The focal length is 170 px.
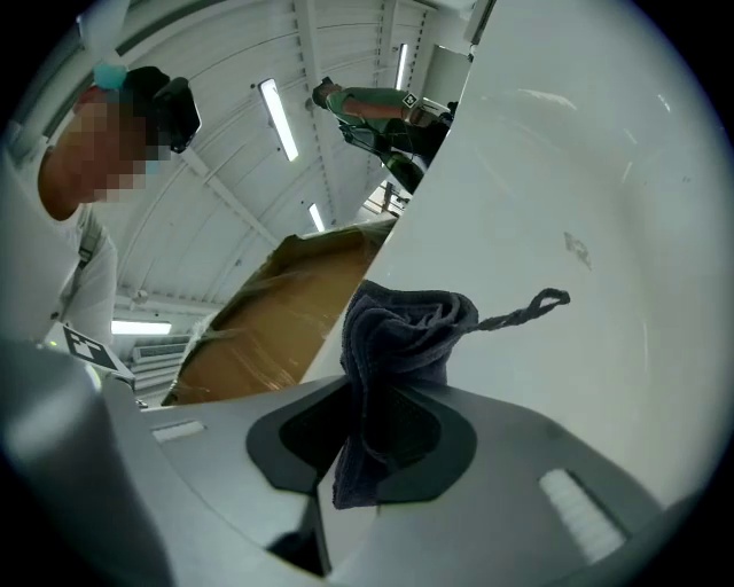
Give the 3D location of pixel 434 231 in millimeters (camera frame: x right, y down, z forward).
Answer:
(71, -64, 173)

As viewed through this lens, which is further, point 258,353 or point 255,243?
point 255,243

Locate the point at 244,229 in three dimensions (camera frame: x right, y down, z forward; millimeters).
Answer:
(-2141, -1070, 2570)

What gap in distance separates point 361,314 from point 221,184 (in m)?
2.804

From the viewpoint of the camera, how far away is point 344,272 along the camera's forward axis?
0.218 metres

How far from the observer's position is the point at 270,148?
1935 mm

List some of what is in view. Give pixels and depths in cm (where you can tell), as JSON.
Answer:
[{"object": "cloth", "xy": [395, 338], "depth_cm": 9.8}, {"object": "tub wall", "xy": [574, 229]}]

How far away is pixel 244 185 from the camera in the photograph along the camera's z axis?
201.8 centimetres

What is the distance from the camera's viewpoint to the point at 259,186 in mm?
2269

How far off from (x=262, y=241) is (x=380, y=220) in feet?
12.198

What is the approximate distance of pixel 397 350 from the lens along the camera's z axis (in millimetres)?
99

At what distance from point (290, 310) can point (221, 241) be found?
10.422ft

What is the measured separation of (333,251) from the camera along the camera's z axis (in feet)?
0.754

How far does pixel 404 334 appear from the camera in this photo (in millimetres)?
97

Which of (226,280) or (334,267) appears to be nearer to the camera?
(334,267)

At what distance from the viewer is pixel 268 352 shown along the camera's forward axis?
0.169 m

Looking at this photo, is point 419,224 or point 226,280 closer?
point 419,224

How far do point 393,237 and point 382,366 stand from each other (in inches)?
4.84
